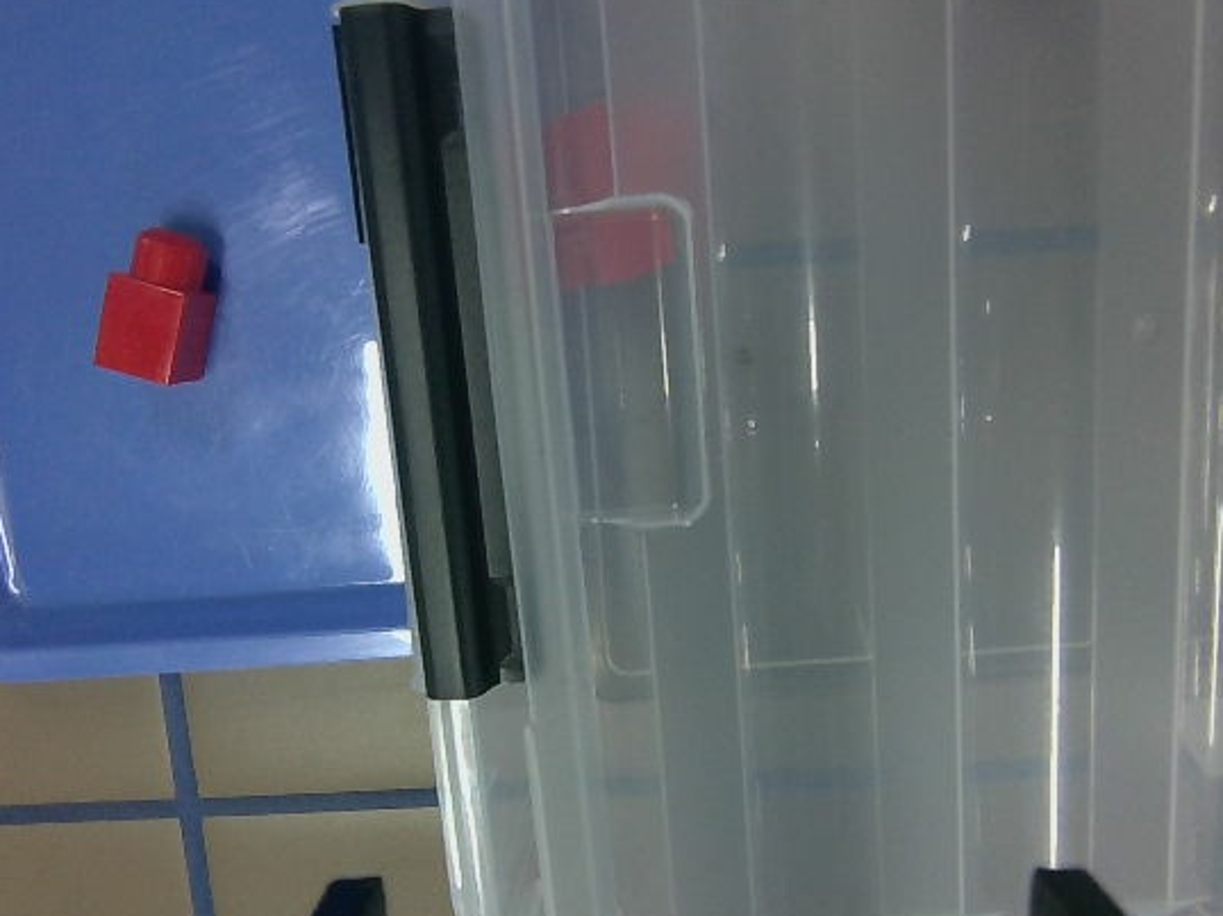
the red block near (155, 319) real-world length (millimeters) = 58
